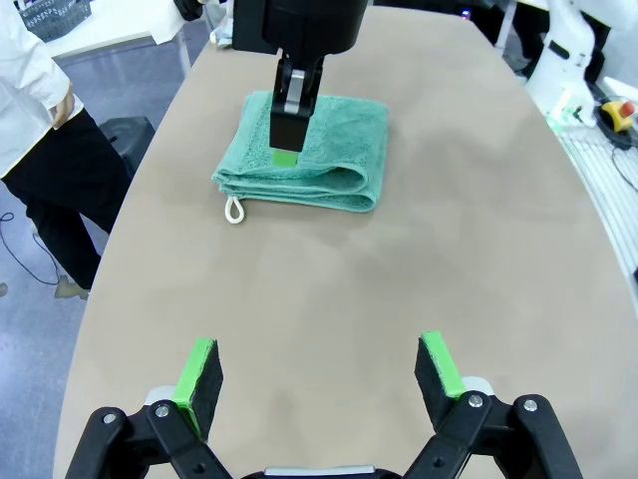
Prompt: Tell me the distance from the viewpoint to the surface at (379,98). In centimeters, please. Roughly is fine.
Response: Estimated at 49 cm.

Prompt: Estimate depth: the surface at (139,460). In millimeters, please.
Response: I'd say 88 mm.

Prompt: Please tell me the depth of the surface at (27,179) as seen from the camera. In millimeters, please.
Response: I'd say 639 mm.

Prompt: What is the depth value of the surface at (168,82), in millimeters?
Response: Approximately 2136 mm.

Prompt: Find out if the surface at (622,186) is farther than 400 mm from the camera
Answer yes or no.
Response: Yes.

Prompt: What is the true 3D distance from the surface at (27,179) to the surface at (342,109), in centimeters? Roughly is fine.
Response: About 74 cm.

